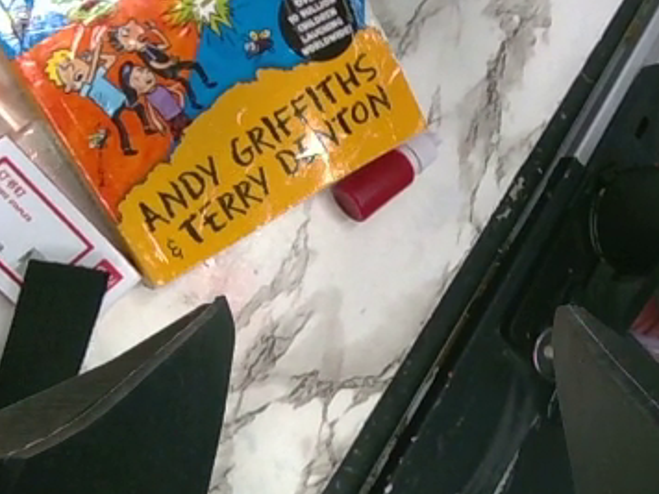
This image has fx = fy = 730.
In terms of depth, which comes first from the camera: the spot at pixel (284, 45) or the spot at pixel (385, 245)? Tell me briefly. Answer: That's the spot at pixel (284, 45).
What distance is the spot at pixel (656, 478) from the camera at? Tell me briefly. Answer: The spot at pixel (656, 478) sits about 8.2 centimeters away.
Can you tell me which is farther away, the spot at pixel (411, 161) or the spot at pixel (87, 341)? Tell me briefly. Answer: The spot at pixel (411, 161), it's more distant.
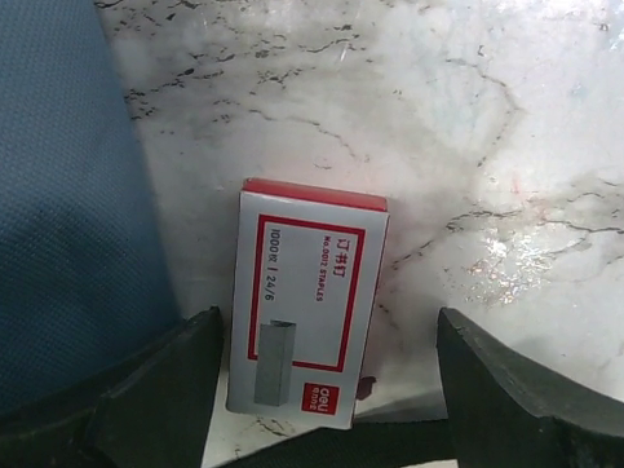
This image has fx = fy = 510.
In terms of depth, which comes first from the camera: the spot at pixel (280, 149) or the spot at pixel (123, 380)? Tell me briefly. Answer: That's the spot at pixel (123, 380).
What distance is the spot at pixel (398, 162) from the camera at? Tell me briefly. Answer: The spot at pixel (398, 162) sits about 13.5 centimeters away.
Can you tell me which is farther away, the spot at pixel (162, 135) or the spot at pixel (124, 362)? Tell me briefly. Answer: The spot at pixel (162, 135), it's more distant.
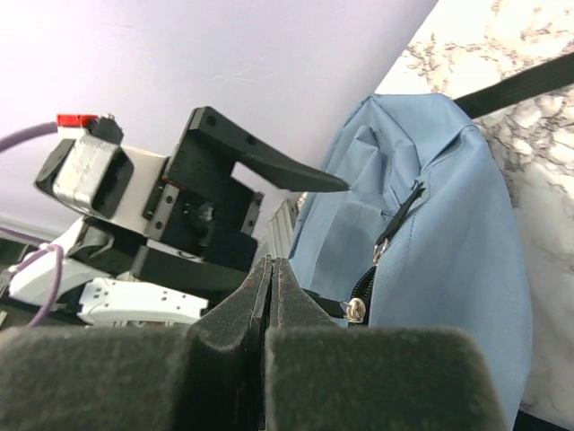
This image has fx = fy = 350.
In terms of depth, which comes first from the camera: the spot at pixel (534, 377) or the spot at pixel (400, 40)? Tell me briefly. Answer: That's the spot at pixel (534, 377).
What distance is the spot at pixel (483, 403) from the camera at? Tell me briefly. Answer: The spot at pixel (483, 403) sits about 2.9 centimeters away.
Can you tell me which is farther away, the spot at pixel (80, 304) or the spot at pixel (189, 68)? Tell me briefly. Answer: The spot at pixel (189, 68), it's more distant.
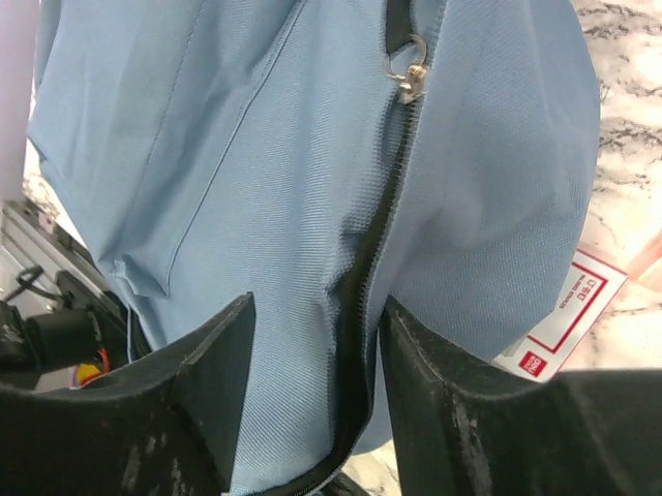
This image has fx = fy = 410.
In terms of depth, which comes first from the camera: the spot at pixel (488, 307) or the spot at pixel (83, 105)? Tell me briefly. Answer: That's the spot at pixel (488, 307).
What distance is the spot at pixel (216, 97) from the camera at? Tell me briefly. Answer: The spot at pixel (216, 97) sits about 21.6 centimeters away.
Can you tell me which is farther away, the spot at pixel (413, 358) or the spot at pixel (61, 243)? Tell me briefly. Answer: The spot at pixel (61, 243), it's more distant.
